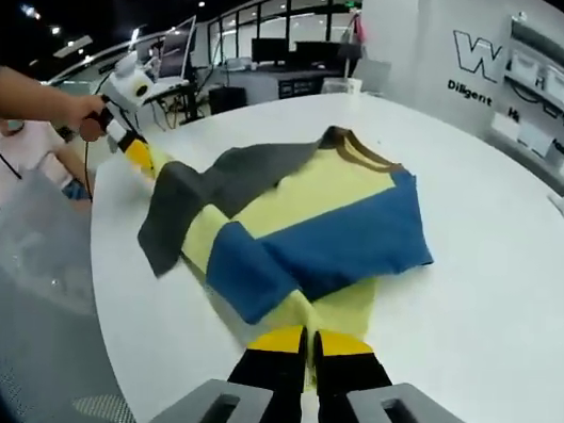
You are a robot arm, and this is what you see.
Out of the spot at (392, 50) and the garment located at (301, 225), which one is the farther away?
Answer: The spot at (392, 50).
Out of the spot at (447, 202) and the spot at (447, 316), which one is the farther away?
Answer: The spot at (447, 202).
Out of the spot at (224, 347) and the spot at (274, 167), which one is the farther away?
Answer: The spot at (274, 167).
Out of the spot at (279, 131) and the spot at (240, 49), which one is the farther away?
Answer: The spot at (240, 49).
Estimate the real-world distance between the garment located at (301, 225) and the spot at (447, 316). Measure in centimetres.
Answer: 19.3 cm or so.
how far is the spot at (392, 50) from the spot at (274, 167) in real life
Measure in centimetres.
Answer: It comes to 248.4 cm.
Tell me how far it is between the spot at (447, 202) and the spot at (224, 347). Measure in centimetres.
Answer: ~37.3 cm
